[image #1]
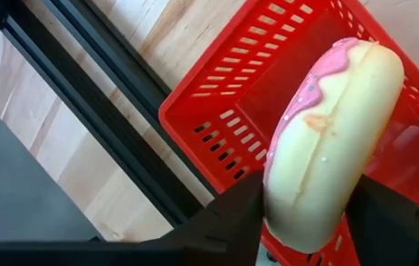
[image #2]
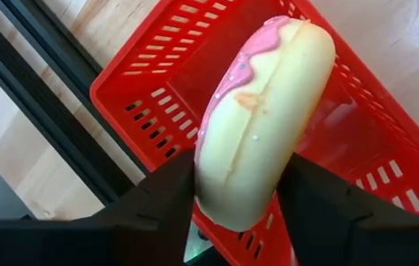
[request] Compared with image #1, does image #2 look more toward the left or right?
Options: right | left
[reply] right
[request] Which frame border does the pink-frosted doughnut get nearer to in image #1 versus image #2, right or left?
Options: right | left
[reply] right
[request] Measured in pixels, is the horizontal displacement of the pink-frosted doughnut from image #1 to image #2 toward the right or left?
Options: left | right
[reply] left
